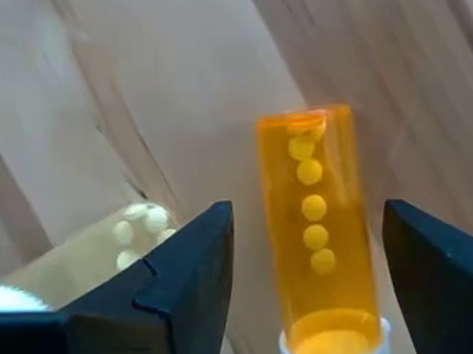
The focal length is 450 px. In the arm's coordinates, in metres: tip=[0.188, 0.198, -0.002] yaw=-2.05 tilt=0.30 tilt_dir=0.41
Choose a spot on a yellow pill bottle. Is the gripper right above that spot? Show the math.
Yellow pill bottle: at (334, 343)
Going straight down, the gripper lands at: (320, 211)
Gap right in the image ≈ 0.005 m
Gap up in the image ≈ -0.035 m
Image right, in the arm's axes = (cos(yaw), sin(yaw)) = (cos(-2.05), sin(-2.05)) = (-0.461, -0.887)
Image up, in the arm's axes = (-sin(yaw), cos(yaw)) = (0.887, -0.461)
Move = gap right · image right + gap up · image up = 0.005 · (-0.461, -0.887) + (-0.035) · (0.887, -0.461) = (-0.033, 0.012) m
Goal = tip + move = (0.188, 0.198) + (-0.033, 0.012) = (0.155, 0.210) m
Length of the move = √((-0.033)² + 0.012²) = 0.035 m
Lined up (within 0.02 m)? 0.035 ≥ 0.02, so no
